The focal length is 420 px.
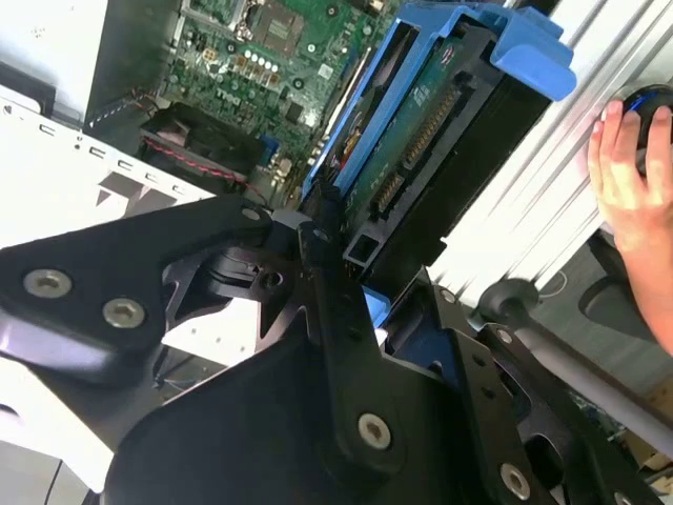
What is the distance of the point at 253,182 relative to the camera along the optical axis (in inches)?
15.00

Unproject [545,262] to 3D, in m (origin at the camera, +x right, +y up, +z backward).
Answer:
(0.284, -0.016, -0.559)

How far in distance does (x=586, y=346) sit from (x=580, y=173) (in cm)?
155.7

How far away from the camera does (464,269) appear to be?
0.569 m

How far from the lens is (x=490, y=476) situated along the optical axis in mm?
66

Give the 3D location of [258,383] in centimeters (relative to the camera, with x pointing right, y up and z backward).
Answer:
(-1.3, -2.3, -7.1)

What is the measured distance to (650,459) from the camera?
5.854 ft

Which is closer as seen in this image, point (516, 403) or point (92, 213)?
point (516, 403)

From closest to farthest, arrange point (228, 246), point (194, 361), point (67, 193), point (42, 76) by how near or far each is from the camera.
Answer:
point (228, 246) < point (42, 76) < point (67, 193) < point (194, 361)

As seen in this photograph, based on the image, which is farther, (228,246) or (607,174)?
(607,174)

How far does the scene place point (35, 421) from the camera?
0.213ft

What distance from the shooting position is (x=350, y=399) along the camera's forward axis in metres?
0.067

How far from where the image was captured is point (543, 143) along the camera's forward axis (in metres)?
0.475

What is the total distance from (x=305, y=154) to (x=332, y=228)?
362 mm

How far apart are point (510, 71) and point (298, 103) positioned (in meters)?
0.377

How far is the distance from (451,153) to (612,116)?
1.403ft

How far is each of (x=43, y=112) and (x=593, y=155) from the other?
1.696 feet

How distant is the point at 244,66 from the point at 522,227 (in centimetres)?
38.4

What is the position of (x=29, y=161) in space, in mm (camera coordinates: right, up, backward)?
(-375, 110, -507)

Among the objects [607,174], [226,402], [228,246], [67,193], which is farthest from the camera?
[67,193]

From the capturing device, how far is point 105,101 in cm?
33.4

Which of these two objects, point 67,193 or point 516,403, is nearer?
point 516,403

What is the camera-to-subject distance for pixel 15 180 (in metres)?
0.521
